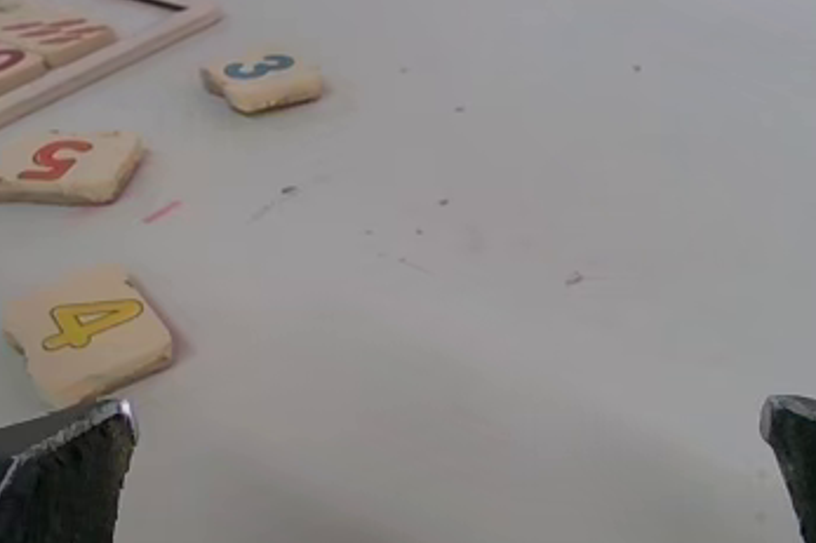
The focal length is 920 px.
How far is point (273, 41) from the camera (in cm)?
29.2
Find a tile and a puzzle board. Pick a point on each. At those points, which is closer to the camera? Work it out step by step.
Tile: at (90, 334), depth ≈ 17.8 cm
Puzzle board: at (1, 34), depth ≈ 29.7 cm
Compare the depths: 17.8 < 29.7
Closer: tile
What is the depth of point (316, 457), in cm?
15.7
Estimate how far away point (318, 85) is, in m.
0.261
